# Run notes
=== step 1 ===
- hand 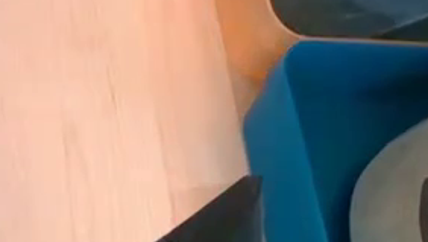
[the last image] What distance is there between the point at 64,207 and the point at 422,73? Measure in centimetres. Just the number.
22.6
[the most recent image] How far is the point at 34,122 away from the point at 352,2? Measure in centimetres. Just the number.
20.4
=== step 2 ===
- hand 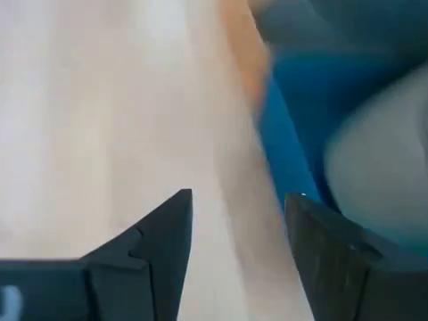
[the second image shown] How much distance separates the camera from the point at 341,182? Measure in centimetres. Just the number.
25.1
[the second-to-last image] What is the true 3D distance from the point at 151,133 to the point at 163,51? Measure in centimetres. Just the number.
5.0
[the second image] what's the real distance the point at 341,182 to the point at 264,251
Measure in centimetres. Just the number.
9.1
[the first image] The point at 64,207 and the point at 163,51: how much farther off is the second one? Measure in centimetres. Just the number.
4.6
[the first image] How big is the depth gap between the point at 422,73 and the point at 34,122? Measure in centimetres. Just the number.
5.4
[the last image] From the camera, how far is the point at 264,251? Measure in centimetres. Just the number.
23.3
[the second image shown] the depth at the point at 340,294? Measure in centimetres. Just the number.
7.1
